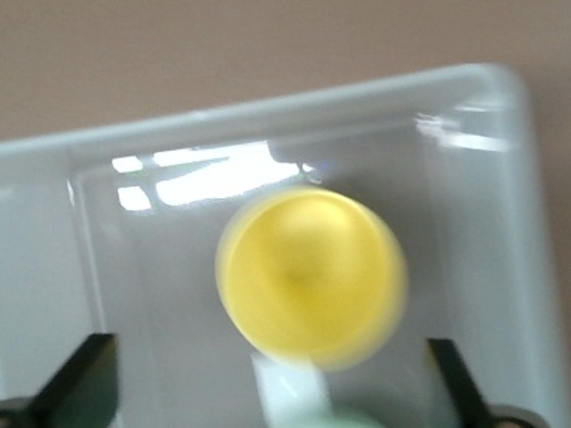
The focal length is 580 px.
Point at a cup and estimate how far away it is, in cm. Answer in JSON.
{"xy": [312, 279], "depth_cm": 29.0}
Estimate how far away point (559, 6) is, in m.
0.327
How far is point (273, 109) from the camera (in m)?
0.239
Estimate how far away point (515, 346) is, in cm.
32.5
